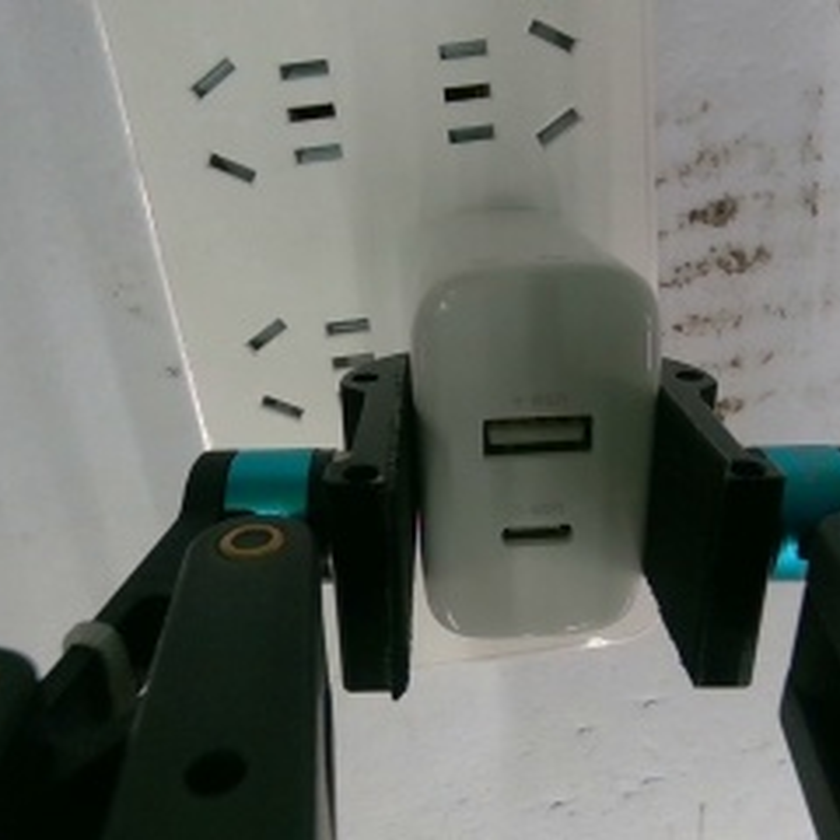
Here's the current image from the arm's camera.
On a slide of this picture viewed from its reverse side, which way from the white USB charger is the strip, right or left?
Right.

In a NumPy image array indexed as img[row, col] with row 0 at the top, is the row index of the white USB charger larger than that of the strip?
Yes.

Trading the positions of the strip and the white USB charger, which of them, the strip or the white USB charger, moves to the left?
The white USB charger.

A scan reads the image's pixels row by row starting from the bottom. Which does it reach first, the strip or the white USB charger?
The white USB charger.

